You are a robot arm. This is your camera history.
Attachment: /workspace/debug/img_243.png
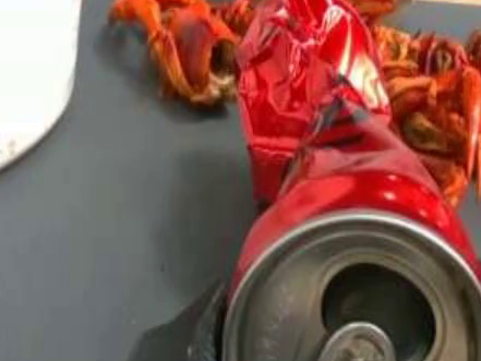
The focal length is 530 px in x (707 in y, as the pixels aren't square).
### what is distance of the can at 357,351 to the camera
About 10.2 centimeters

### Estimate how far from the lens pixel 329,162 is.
About 12.0 centimeters

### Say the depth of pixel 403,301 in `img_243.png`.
About 10.2 centimeters

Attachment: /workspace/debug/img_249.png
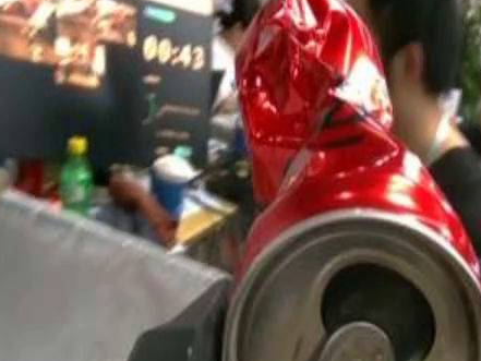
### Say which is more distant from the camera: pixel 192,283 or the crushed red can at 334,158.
Pixel 192,283

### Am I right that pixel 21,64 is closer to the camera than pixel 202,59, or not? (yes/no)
Yes

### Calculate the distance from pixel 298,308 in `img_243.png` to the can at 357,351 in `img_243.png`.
About 1.3 centimeters

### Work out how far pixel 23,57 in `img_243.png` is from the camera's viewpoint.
About 18.4 centimeters

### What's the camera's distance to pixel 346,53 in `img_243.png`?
About 16.0 centimeters

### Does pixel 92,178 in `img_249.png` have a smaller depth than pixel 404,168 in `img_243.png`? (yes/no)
No

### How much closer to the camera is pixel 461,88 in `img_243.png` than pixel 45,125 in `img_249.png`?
102.0 centimeters

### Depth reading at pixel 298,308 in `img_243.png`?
About 10.4 centimeters

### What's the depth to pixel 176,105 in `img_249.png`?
About 137.6 centimeters

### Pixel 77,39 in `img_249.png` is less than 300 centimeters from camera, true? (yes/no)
Yes

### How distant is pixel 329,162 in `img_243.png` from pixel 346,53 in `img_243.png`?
About 4.9 centimeters

